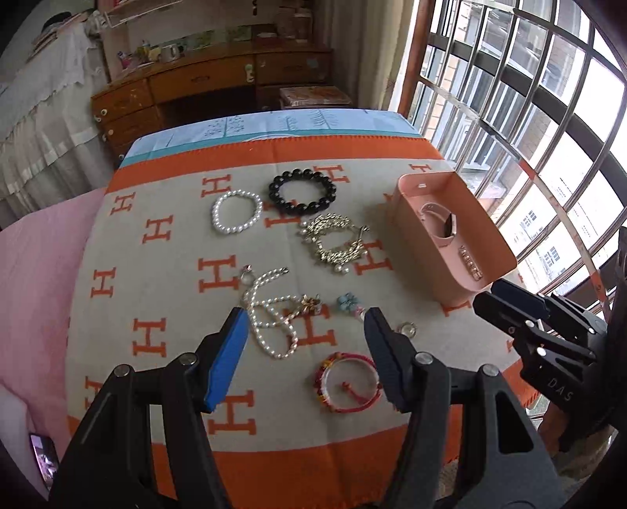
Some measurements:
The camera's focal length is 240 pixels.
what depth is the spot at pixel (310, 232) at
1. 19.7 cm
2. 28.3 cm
2

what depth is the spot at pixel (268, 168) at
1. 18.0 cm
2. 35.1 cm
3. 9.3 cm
2

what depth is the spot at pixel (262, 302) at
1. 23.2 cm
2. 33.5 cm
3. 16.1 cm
1

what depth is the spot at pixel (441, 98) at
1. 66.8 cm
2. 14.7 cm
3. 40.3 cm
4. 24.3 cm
1

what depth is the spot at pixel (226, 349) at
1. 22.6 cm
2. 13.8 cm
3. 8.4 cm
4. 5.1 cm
3

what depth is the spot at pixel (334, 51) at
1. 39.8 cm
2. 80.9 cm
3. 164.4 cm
2

